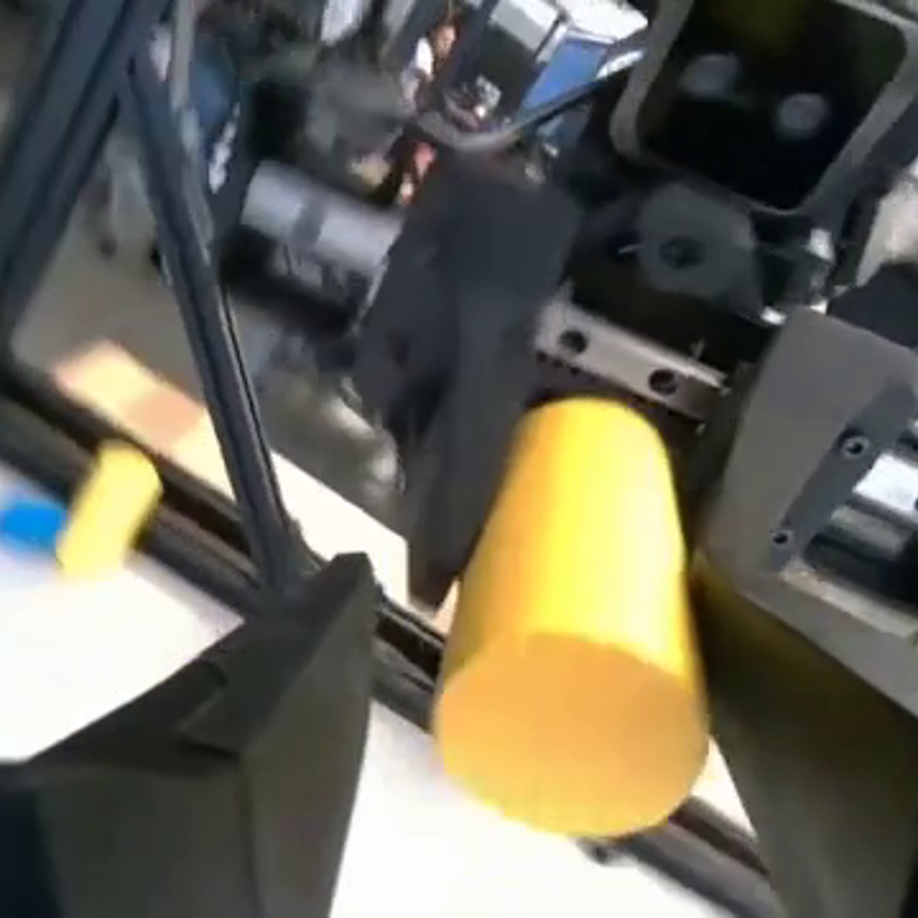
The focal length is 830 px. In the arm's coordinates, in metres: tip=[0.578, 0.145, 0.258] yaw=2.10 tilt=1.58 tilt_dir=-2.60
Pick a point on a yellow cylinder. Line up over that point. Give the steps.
Yellow cylinder: pixel (572, 717)
Spot straight below the gripper: (521, 595)
Error right in the image ≈ 0.003 m
Error up in the image ≈ -0.025 m
Image right, in the arm's axes = (cos(yaw), sin(yaw)) = (cos(2.10), sin(2.10)) = (-0.505, 0.863)
Image up, in the arm's axes = (-sin(yaw), cos(yaw)) = (-0.863, -0.505)
Move = error right × image right + error up × image up = 0.003 × (-0.505, 0.863) + (-0.025) × (-0.863, -0.505) = (0.020, 0.015) m
Target = tip + move = (0.578, 0.145) + (0.020, 0.015) = (0.598, 0.160) m
Distance to move = √(0.020² + 0.015²) = 0.025 m
Lined up already (within 0.02 m)? 0.025 ≥ 0.02, so no
